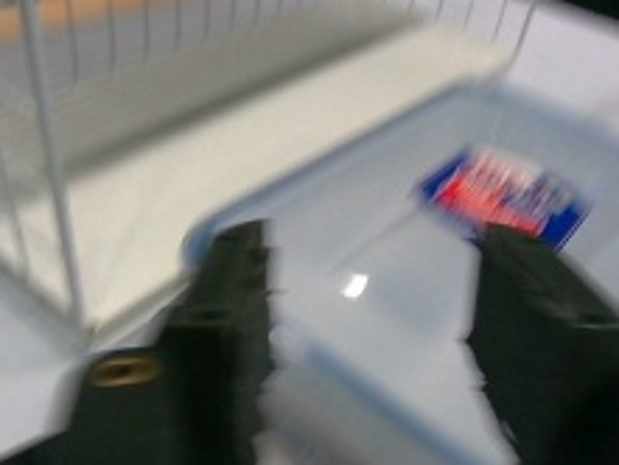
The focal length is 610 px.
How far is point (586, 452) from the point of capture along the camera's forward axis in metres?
0.078

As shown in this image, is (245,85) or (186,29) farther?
(186,29)

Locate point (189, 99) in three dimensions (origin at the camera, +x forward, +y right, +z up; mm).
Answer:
(352, -69, 76)

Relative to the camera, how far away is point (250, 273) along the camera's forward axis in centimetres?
8.8

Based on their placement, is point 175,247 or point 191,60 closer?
point 175,247

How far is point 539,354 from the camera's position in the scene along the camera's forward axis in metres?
0.080

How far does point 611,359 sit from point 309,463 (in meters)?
0.137

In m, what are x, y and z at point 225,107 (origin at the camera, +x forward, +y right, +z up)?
(0.349, -0.048, 0.071)

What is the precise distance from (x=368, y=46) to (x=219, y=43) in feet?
0.355

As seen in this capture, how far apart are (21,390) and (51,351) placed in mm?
18

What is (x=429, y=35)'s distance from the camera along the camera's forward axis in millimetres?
479

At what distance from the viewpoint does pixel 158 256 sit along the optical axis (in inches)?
9.78

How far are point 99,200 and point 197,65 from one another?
0.485ft

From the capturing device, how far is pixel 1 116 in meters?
0.312

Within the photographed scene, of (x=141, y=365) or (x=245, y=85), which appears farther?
(x=245, y=85)

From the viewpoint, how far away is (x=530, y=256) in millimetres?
93

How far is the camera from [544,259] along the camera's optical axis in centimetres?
9.2
